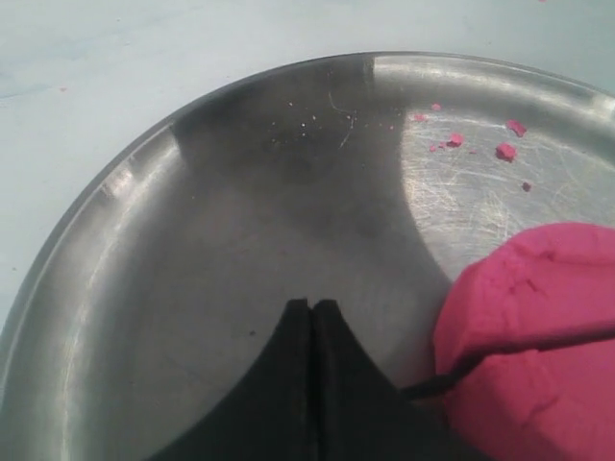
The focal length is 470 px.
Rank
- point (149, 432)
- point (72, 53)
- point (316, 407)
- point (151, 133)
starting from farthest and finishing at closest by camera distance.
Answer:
1. point (72, 53)
2. point (151, 133)
3. point (149, 432)
4. point (316, 407)

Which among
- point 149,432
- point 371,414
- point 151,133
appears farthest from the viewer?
point 151,133

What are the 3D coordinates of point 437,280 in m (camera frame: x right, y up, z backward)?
(0.042, -0.023, -0.153)

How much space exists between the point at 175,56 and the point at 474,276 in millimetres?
168

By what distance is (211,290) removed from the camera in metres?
0.145

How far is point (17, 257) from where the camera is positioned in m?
0.151

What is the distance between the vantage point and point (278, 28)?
243mm

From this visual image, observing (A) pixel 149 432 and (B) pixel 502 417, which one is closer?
(B) pixel 502 417

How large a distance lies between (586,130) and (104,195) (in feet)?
0.593

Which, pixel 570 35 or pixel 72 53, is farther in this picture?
pixel 570 35

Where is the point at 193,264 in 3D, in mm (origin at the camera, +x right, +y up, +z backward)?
(-35, -17, -149)

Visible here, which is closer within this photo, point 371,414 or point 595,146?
point 371,414

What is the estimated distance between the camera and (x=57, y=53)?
0.214m

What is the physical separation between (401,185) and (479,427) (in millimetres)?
91

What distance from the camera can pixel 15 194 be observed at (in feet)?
0.545

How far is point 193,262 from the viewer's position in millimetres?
149

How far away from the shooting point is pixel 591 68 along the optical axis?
247mm

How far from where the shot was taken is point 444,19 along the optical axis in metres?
0.267

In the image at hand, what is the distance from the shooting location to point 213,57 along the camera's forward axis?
22.2 cm

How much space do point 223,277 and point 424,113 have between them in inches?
4.27

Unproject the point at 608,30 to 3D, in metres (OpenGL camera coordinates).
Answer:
(0.175, 0.104, -0.276)

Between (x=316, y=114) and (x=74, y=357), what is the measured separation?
11.9 cm
